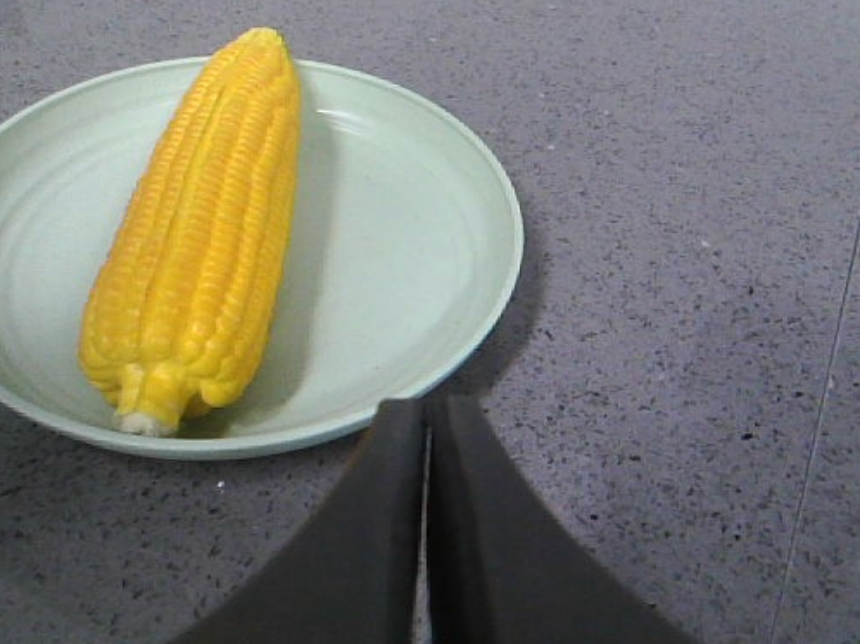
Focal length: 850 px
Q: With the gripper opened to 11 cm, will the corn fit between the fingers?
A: Yes.
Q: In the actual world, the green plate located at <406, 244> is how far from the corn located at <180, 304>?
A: 9.1 cm.
